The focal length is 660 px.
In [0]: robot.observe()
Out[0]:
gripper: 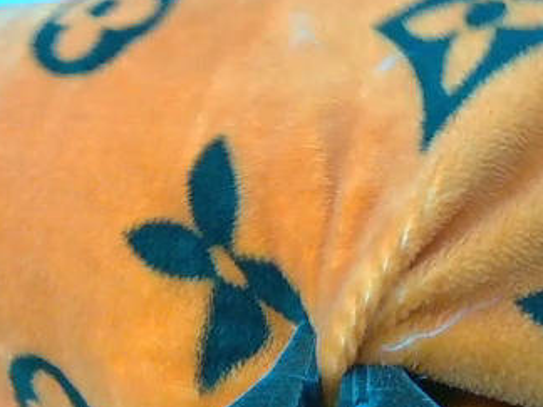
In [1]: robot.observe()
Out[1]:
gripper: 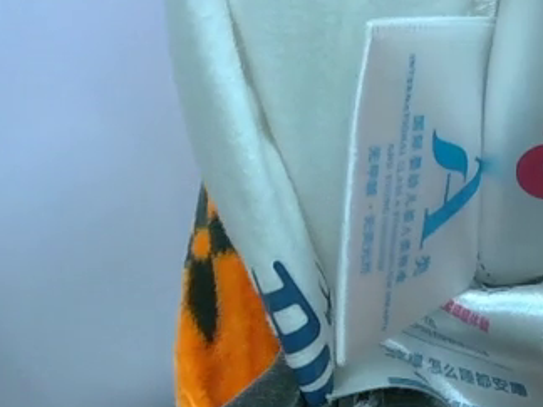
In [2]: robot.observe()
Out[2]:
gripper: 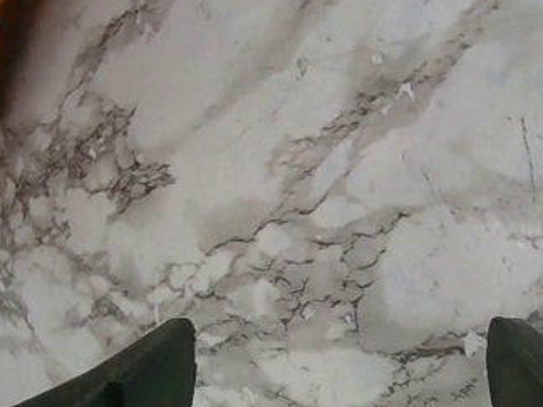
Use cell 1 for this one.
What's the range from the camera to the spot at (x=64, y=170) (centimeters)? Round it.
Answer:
59
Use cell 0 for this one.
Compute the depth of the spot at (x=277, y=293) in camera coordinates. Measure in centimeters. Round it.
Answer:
14
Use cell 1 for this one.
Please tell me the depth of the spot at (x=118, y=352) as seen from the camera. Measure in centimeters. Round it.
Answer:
67
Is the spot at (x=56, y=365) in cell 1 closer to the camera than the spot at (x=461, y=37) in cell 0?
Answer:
Nope.
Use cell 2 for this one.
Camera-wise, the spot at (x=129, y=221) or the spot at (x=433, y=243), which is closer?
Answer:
spot at (x=433, y=243)
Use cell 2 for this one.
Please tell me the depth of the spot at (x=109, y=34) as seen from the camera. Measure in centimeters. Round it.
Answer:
40
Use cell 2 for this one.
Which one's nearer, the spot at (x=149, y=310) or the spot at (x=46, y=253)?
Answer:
spot at (x=149, y=310)
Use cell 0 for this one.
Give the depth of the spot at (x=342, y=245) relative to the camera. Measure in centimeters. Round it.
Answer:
13
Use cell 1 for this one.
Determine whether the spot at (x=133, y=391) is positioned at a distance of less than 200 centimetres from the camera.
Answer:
Yep.
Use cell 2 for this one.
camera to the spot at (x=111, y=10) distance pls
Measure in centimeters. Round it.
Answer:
40
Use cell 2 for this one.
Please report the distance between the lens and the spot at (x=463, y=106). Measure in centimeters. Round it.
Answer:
21
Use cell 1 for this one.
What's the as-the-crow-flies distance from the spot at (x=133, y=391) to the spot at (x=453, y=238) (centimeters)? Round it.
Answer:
64
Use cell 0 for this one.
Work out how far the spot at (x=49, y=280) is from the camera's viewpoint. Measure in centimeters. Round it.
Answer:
17
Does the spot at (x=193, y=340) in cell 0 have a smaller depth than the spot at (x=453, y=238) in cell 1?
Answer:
Nope.
